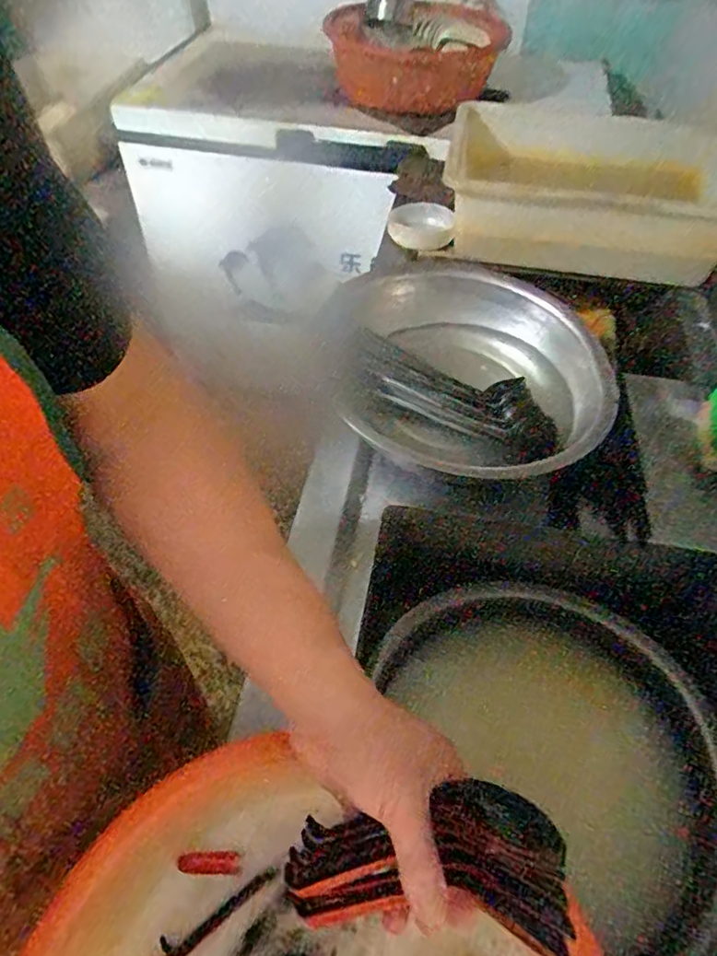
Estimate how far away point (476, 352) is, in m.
0.730
